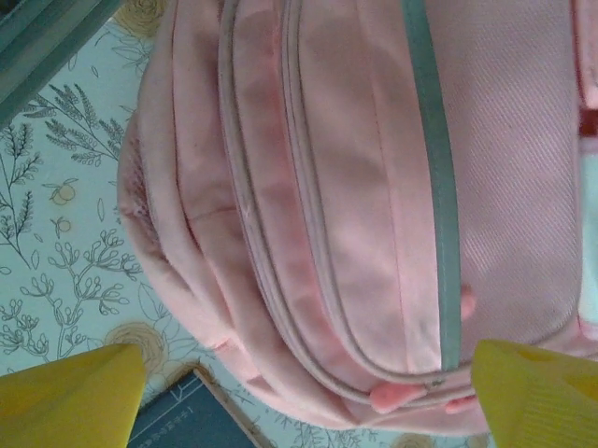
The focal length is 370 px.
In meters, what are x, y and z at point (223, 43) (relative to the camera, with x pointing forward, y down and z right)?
(0.161, -0.081, -0.035)

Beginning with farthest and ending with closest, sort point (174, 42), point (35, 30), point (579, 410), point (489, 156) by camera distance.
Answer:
1. point (35, 30)
2. point (489, 156)
3. point (174, 42)
4. point (579, 410)

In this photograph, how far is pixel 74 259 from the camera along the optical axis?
0.222 meters

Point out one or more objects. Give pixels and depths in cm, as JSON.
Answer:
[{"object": "dark blue labelled book", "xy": [182, 421], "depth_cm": 22.9}]

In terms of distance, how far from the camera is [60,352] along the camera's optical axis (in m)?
0.222

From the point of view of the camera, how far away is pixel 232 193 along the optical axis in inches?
6.80

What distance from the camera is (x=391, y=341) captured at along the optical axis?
0.582 feet

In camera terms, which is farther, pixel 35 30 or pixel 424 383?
pixel 35 30

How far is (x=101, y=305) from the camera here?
0.741 ft

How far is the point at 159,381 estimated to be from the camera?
9.18 inches

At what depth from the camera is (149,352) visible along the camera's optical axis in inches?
9.14

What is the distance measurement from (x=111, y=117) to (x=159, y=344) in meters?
0.147

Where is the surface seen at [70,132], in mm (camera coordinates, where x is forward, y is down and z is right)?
(220, -57, -141)

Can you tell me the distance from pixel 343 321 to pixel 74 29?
9.21 inches

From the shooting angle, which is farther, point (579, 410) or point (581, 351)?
point (581, 351)

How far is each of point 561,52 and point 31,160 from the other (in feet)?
0.975

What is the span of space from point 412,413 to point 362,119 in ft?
0.563

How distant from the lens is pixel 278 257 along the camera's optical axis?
173 millimetres
